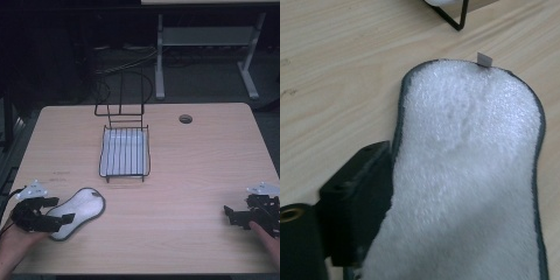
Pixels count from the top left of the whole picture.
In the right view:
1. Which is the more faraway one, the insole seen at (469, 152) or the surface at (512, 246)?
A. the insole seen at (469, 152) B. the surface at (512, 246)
A
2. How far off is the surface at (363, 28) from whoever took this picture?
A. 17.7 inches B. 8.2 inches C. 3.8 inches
B
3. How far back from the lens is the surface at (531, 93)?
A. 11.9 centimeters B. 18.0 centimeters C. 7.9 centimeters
B
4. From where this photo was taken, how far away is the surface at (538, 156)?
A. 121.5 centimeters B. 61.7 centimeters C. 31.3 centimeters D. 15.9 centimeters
D
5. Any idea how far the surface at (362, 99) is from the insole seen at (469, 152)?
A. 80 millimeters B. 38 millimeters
A
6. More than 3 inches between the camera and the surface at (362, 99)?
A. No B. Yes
B
